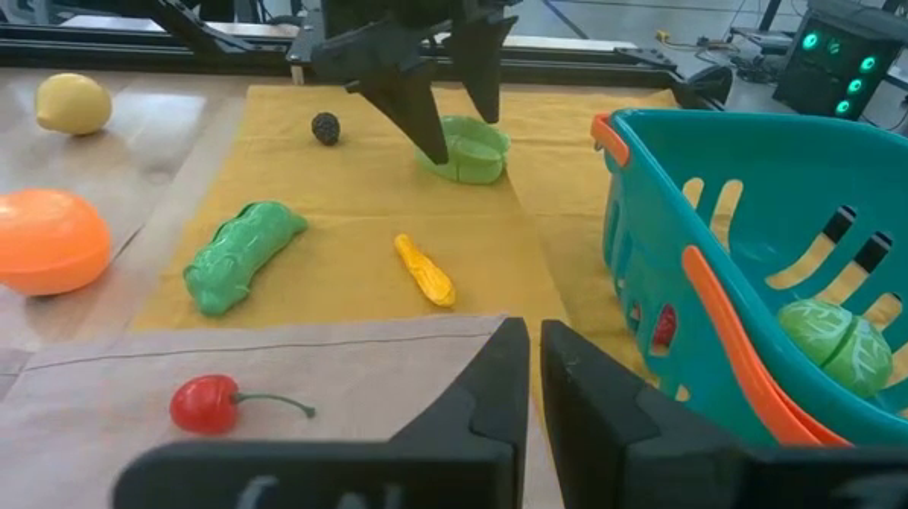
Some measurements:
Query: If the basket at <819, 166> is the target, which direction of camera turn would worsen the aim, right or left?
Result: left
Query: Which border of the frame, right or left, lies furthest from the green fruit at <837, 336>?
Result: left
